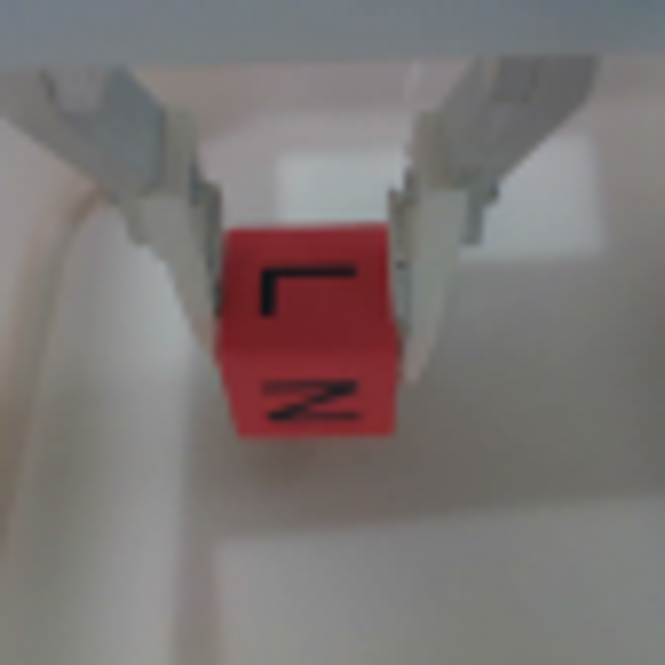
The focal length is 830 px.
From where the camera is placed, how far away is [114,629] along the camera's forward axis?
0.567 feet

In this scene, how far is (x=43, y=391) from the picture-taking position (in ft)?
0.68

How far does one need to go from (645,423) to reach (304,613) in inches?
3.51

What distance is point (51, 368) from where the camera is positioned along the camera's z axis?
21.2 centimetres

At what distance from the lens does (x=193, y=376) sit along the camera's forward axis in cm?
20.8

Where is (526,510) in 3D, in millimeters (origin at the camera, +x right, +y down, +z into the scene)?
(41, 39, 184)

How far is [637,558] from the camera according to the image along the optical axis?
176mm

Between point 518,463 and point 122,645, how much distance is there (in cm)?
9.3

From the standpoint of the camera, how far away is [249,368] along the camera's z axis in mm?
179

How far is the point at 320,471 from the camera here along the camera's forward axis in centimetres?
19.2

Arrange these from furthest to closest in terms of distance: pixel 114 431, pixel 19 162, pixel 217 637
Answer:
pixel 19 162, pixel 114 431, pixel 217 637

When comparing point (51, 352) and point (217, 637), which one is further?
point (51, 352)

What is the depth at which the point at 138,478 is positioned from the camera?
0.632 feet

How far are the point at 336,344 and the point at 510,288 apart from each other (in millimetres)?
65

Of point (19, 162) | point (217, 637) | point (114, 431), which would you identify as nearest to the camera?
point (217, 637)

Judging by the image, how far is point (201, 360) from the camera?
0.21 meters

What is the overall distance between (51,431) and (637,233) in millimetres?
161

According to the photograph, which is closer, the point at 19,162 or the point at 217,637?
the point at 217,637

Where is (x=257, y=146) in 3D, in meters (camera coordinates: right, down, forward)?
(-0.026, -0.058, 0.257)

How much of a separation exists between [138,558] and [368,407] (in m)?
0.06

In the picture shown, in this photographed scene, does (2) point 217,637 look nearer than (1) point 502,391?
Yes

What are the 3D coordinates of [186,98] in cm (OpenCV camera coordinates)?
(-4.7, -7.2, 25.6)

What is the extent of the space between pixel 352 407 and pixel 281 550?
36 mm
